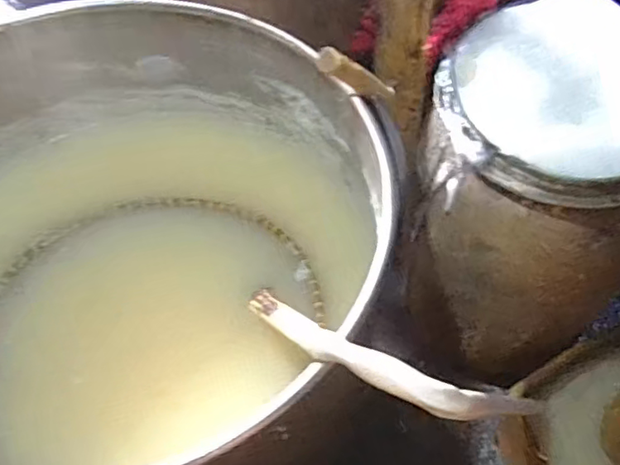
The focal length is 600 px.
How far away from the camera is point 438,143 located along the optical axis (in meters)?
0.991

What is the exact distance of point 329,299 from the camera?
130.3 cm

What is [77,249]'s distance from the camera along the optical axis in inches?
42.73

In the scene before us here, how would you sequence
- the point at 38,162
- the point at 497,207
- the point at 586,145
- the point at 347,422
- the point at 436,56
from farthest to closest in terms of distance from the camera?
the point at 347,422 → the point at 38,162 → the point at 436,56 → the point at 497,207 → the point at 586,145

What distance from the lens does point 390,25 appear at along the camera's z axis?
1121mm

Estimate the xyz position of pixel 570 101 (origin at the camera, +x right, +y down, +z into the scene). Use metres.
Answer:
(0.386, -0.194, 0.865)

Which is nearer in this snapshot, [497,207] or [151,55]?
[497,207]

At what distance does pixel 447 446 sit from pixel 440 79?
822 mm

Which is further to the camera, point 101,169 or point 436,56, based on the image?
point 101,169

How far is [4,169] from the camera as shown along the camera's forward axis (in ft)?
3.787

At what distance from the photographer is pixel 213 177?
129.4 centimetres

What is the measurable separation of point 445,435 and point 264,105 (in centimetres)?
82.4

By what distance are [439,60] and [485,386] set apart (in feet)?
2.470

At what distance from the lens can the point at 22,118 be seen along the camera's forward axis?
113.3cm

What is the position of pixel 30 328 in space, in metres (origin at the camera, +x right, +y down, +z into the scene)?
(-0.442, 0.157, 1.028)

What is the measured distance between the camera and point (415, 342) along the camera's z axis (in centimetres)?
134.6

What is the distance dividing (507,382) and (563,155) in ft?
2.181

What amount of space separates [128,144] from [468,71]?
0.661 metres

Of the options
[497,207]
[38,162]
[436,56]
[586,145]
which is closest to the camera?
[586,145]

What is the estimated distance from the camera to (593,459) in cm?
126.6

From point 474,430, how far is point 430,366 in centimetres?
19.5

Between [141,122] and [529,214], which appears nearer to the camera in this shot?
[529,214]

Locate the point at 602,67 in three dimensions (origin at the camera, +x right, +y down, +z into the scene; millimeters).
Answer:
(446, -252, 890)
